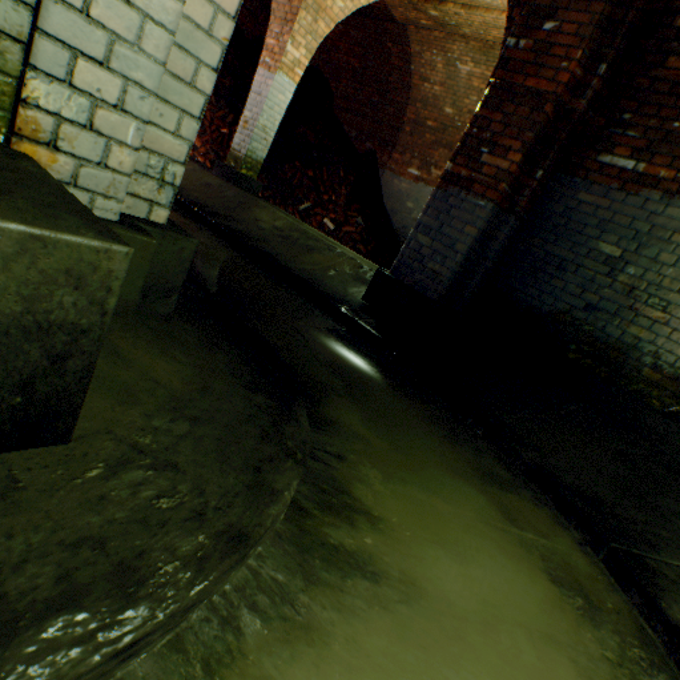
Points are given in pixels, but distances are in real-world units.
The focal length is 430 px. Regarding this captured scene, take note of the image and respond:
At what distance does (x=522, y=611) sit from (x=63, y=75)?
7.75 feet

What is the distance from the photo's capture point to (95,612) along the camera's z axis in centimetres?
79

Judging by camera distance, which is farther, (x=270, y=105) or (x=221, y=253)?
(x=270, y=105)

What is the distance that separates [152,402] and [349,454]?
1.00 metres

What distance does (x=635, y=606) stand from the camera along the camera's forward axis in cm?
201

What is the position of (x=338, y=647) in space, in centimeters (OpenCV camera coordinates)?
(-1, 82, 111)

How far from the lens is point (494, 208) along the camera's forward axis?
170 inches

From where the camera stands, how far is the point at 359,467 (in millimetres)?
1980

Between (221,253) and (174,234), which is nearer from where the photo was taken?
(174,234)

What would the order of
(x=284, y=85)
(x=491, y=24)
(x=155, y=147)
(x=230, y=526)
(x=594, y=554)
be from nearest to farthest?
(x=230, y=526), (x=155, y=147), (x=594, y=554), (x=284, y=85), (x=491, y=24)

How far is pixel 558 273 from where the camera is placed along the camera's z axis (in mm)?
4460

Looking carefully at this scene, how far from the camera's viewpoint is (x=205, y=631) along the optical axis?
98cm

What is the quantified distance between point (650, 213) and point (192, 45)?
13.5 feet

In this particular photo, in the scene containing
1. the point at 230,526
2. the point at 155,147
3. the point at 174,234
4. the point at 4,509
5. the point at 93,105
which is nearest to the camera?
the point at 4,509

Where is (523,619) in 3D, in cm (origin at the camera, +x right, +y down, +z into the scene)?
(68, 104, 157)

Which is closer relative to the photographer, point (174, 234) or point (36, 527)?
point (36, 527)

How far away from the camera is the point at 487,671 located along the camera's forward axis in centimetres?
128

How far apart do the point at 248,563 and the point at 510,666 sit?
90 cm

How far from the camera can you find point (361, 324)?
13.5ft

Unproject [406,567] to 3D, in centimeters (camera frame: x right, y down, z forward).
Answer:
(24, 82, 152)

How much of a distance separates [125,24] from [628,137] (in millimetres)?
4522

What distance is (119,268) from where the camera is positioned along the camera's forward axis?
3.04 ft

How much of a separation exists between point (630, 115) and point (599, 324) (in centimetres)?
197
